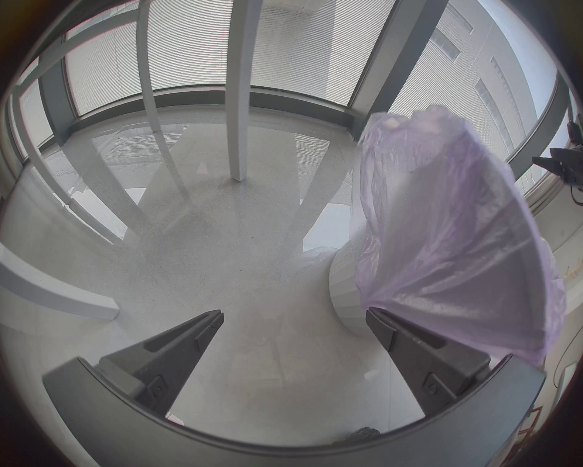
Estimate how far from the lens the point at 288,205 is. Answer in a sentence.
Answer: The point at 288,205 sits 29 centimeters from the camera.
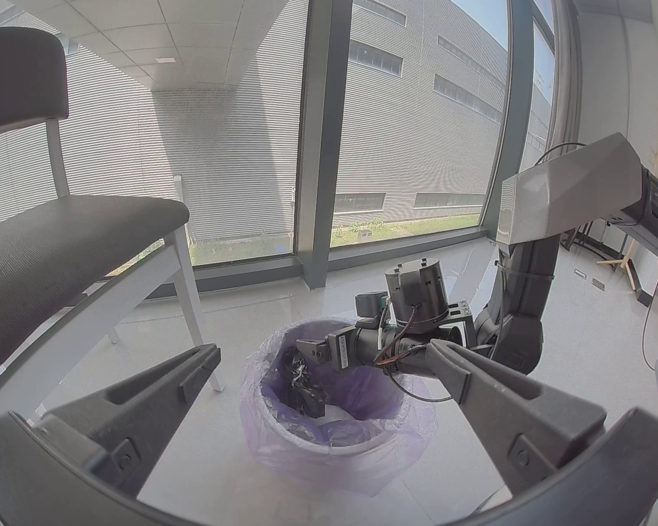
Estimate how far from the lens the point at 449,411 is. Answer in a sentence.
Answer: The point at 449,411 sits 48 centimeters from the camera.
